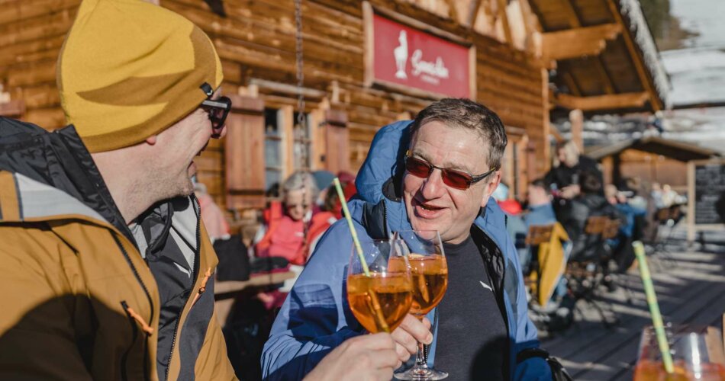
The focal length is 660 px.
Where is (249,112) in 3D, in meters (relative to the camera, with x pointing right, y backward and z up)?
(-1.29, -7.55, 0.90)

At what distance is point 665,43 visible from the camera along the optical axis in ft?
201

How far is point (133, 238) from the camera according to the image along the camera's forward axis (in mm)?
1302

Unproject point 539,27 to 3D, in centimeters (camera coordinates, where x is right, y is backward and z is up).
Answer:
(390, -1452, 360)

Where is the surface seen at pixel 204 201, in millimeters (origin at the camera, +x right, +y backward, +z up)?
(-1562, -6516, -110)

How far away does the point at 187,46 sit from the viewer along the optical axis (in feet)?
4.64

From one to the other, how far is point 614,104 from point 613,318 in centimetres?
1099

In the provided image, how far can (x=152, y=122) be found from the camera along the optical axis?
4.48ft

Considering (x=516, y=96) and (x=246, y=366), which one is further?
(x=516, y=96)

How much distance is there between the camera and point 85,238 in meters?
1.16

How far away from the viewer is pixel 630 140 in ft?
54.7

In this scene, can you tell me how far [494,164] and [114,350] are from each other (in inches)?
57.8

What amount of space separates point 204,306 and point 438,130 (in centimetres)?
92

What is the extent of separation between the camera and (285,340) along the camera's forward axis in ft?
5.53

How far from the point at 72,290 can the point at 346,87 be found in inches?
328

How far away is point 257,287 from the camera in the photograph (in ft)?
16.3

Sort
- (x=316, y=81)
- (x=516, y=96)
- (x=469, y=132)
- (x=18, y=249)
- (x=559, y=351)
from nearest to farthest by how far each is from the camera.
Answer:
1. (x=18, y=249)
2. (x=469, y=132)
3. (x=559, y=351)
4. (x=316, y=81)
5. (x=516, y=96)

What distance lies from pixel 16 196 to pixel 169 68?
42 cm

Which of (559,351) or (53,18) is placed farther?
(53,18)

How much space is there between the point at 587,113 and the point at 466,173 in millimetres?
17578

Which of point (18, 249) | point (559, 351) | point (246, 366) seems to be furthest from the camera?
point (559, 351)

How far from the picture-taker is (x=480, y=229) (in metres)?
2.27
